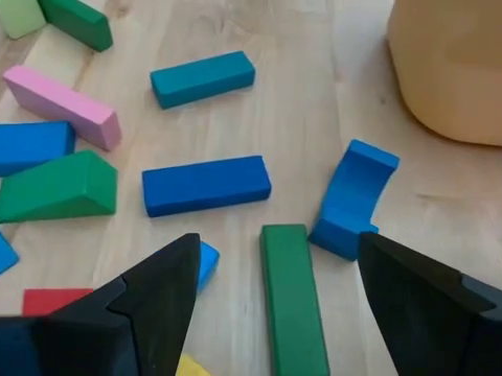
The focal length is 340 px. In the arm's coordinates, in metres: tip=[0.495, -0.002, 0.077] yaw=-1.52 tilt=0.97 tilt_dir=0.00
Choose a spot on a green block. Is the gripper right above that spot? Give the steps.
Green block: pixel (293, 308)
Where the gripper would land: (256, 309)
Gap right in the picture: about 0.016 m
Gap up in the picture: about -0.003 m
Picture right, in the arm's axes = (cos(yaw), sin(yaw)) = (cos(-1.52), sin(-1.52)) = (0.051, -0.999)
Picture up, in the arm's axes = (-sin(yaw), cos(yaw)) = (0.999, 0.051)
Move = gap right * picture right + gap up * picture up = 0.016 * (0.051, -0.999) + (-0.003) * (0.999, 0.051) = (-0.002, -0.016) m
New position = tip + move = (0.495, -0.002) + (-0.002, -0.016) = (0.493, -0.018) m
Distance to move = sqrt((-0.002)^2 + (-0.016)^2) = 0.016 m
Lined up (within 0.02 m)? 0.016 < 0.02, so yes
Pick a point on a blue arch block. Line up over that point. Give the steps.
Blue arch block: pixel (367, 165)
Where the gripper would land: (256, 309)
Gap right in the picture: about 0.063 m
Gap up in the picture: about 0.075 m
Picture right, in the arm's axes = (cos(yaw), sin(yaw)) = (cos(-1.52), sin(-1.52)) = (0.051, -0.999)
Picture up, in the arm's axes = (-sin(yaw), cos(yaw)) = (0.999, 0.051)
Move = gap right * picture right + gap up * picture up = 0.063 * (0.051, -0.999) + 0.075 * (0.999, 0.051) = (0.078, -0.059) m
New position = tip + move = (0.495, -0.002) + (0.078, -0.059) = (0.573, -0.061) m
Distance to move = sqrt(0.078^2 + (-0.059)^2) = 0.098 m
Already lined up (within 0.02 m)? 0.098 >= 0.02, so no
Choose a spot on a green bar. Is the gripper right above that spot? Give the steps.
Green bar: pixel (70, 15)
Where the gripper would land: (256, 309)
Gap right in the picture: about -0.137 m
Gap up in the picture: about 0.196 m
Picture right, in the arm's axes = (cos(yaw), sin(yaw)) = (cos(-1.52), sin(-1.52)) = (0.051, -0.999)
Picture up, in the arm's axes = (-sin(yaw), cos(yaw)) = (0.999, 0.051)
Move = gap right * picture right + gap up * picture up = -0.137 * (0.051, -0.999) + 0.196 * (0.999, 0.051) = (0.189, 0.147) m
New position = tip + move = (0.495, -0.002) + (0.189, 0.147) = (0.684, 0.145) m
Distance to move = sqrt(0.189^2 + 0.147^2) = 0.239 m
Lined up (within 0.02 m)? 0.239 >= 0.02, so no
